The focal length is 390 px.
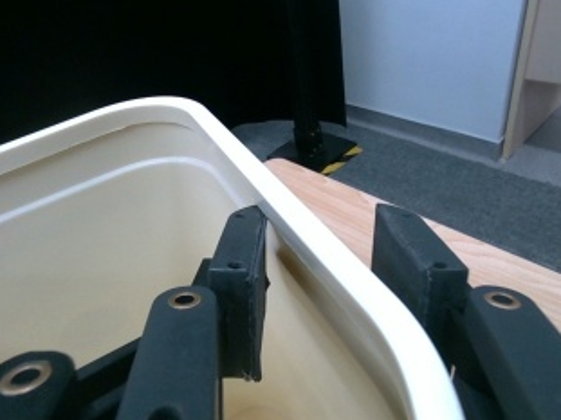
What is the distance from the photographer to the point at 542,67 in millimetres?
1224

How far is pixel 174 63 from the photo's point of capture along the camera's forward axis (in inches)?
55.06

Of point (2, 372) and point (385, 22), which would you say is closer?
point (2, 372)

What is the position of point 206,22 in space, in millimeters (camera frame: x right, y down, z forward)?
(-265, -675, 1410)

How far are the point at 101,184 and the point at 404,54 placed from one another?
159.4cm

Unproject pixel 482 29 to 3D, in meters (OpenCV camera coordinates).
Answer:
(0.662, -0.591, 1.262)

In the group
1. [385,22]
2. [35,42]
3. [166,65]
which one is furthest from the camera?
[385,22]

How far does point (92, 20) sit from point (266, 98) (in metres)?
0.749

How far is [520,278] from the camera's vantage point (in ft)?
1.321

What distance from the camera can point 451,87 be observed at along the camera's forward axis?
1.461 m

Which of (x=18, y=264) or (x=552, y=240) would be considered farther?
(x=552, y=240)

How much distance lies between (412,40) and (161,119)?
1.538 metres

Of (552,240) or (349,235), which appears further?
(552,240)

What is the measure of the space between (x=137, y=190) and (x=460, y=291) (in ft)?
0.469

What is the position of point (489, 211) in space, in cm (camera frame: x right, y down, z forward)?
(70.0, 0.6, 129.0)

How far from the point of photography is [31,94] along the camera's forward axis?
113.9cm

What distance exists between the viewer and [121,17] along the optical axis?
121.9 cm

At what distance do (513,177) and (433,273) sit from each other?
1.553 metres

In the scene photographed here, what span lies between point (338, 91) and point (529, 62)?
66.4 centimetres

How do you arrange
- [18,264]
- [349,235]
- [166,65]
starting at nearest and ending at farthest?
[18,264] < [349,235] < [166,65]

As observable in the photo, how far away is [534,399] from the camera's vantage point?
0.153ft

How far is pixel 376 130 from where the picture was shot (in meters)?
1.803

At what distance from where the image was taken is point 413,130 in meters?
1.691
